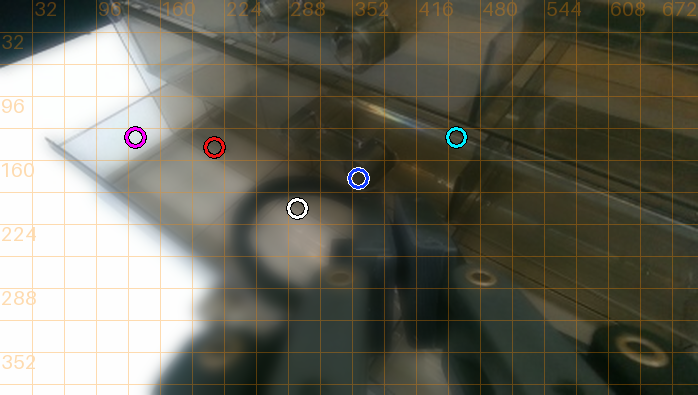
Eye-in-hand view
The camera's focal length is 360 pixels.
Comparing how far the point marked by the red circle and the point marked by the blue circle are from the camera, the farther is the point marked by the red circle.
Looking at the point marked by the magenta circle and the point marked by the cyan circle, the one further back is the point marked by the magenta circle.
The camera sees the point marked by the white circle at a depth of 15 cm.
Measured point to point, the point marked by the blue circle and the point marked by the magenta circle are 12 cm apart.
